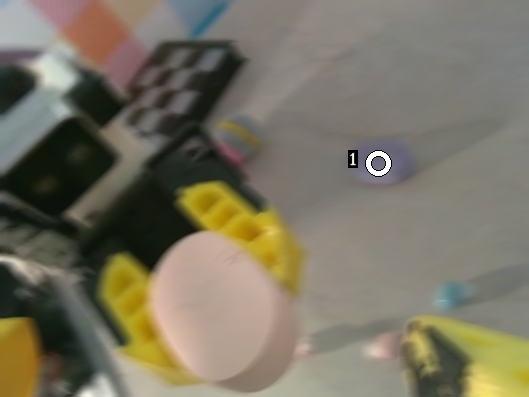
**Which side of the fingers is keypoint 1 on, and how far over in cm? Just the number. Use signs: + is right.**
15

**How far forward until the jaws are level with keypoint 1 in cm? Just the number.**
32

